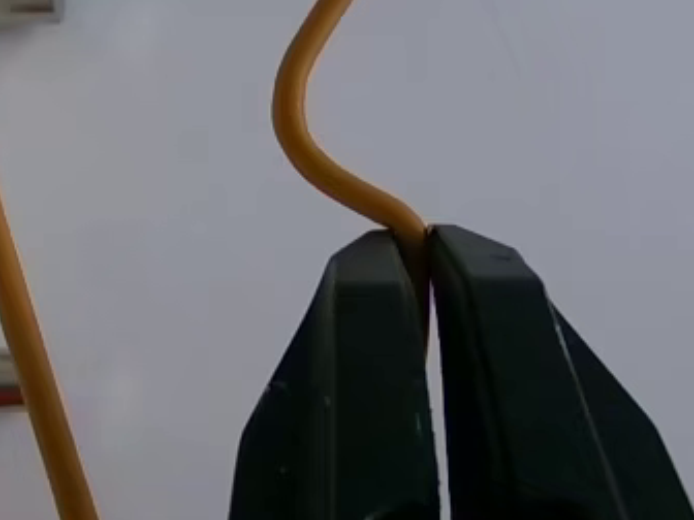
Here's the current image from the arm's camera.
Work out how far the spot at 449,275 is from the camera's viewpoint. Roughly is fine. 8 centimetres, roughly.
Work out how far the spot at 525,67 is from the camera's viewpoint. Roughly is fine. 71 centimetres, roughly.
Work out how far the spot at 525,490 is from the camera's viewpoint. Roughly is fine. 6 centimetres, roughly.
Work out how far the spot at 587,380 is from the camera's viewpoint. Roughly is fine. 7 centimetres, roughly.
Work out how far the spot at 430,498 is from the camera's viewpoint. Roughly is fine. 6 centimetres, roughly.
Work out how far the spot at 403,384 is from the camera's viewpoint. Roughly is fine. 7 centimetres, roughly.
